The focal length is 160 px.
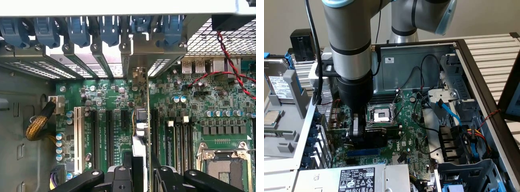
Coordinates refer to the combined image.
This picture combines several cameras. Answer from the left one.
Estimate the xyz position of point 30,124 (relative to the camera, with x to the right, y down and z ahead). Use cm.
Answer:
(-9.3, 2.6, 15.0)

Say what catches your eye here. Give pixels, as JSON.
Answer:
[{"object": "gpu", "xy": [139, 120]}]

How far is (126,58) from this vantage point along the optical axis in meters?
0.12

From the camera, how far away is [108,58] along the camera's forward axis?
0.13 meters

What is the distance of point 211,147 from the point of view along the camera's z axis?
0.22 m

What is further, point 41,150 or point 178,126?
point 178,126

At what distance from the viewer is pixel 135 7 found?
0.233 ft

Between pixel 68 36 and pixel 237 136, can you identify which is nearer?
pixel 68 36

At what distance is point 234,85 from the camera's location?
0.22m

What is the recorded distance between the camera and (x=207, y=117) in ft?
0.72

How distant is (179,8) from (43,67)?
0.424 feet

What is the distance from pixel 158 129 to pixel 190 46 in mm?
116

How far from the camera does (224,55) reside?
0.19 meters

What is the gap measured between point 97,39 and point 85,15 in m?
0.04

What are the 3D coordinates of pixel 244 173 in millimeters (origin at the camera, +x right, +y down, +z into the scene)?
(162, 105, 216)

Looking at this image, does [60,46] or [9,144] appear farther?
[9,144]

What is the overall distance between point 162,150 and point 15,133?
0.571 feet

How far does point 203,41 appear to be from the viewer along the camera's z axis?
0.469 feet
